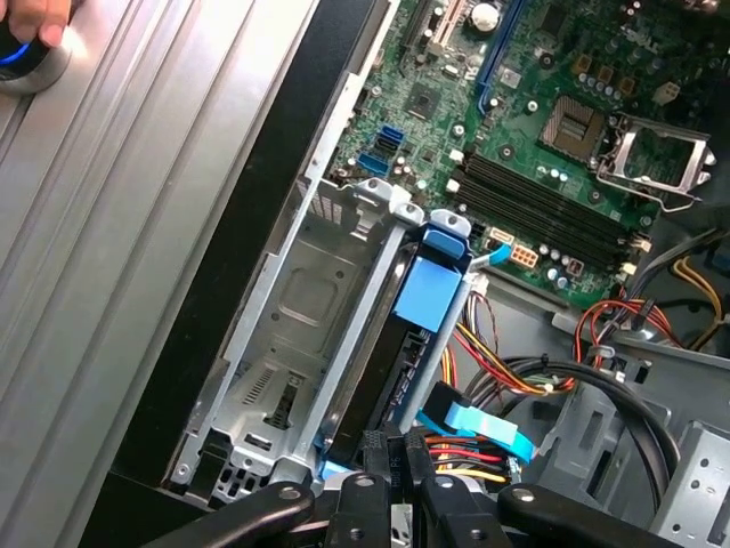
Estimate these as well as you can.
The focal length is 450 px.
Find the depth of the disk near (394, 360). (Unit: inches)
7.6 inches.
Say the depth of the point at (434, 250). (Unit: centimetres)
19.5 centimetres.
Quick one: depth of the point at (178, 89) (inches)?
13.3 inches.
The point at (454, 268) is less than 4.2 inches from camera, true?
Nope.
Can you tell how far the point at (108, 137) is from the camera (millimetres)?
335 millimetres.
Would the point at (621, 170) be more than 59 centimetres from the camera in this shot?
Nope.
